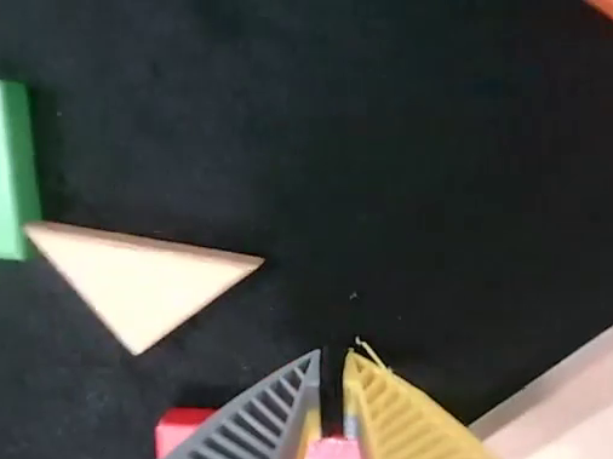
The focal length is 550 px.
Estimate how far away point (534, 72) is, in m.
0.10
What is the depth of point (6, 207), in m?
0.11
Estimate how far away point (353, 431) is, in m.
0.11
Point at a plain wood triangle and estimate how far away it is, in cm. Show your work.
Pixel: (144, 285)
Opposite edges: (127, 346), (145, 238)
Apparent span = sqrt((145 - 127)^2 + (346 - 238)^2) = 109 px
Actual span ≈ 2.3 cm
Depth = focal length * actual span / apparent span = 550 * 2.3 / 109 = 11.6 cm
